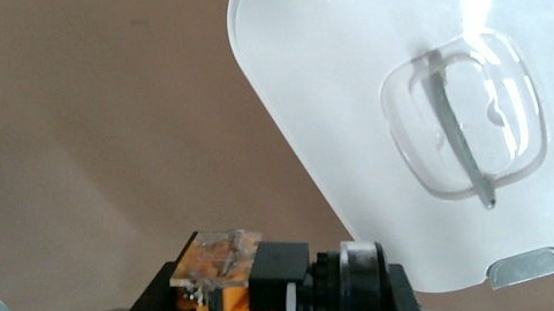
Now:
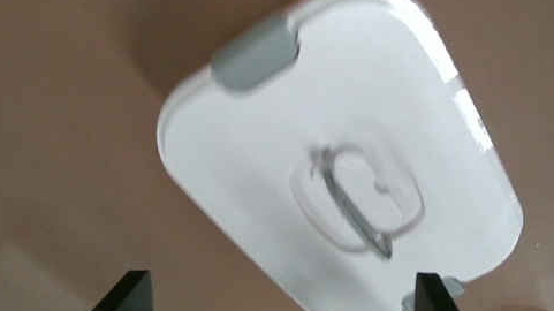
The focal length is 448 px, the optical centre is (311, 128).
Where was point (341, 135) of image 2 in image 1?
[459, 35]
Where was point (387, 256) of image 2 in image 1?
[487, 206]
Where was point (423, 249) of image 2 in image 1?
[531, 206]
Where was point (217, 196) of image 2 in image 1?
[289, 97]
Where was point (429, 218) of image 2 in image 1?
[548, 166]
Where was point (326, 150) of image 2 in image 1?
[435, 54]
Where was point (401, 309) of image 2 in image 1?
[485, 278]
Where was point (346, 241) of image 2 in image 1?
[435, 180]
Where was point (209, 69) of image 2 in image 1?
out of view
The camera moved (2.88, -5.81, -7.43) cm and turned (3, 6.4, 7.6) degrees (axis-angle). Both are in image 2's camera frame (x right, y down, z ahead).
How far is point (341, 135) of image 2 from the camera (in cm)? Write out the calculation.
Match in image 1: (459, 35)
Lens distortion: small
Without the rotation = (459, 35) rotated by (-3, -6.4, -7.6) degrees = (393, 47)
Parallax in y = 47 - 135 = -88 px
Pixels from centre = 47 - 128 = -81 px
Depth = (focal length · move down - pixels from centre · move ahead) / parallax = (448 · (-5.81) - (-81) · (-7.43)) / (-88) = (-2602.88 - 601.83) / (-88) = -3204.71 / (-88) = 36.4 cm
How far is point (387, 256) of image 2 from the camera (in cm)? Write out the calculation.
Match in image 1: (487, 206)
Lens distortion: small
Without the rotation = (487, 206) rotated by (-3, -6.4, -7.6) degrees = (443, 207)
Parallax in x = 443 - 387 = 56 px
Pixels from centre = 443 - 311 = 132 px
Depth = (focal length · move right - pixels from centre · move ahead) / parallax = (448 · 2.88 - 132 · (-7.43)) / 56 = (1290.24 - (-980.76)) / 56 = 2271 / 56 = 40.6 cm
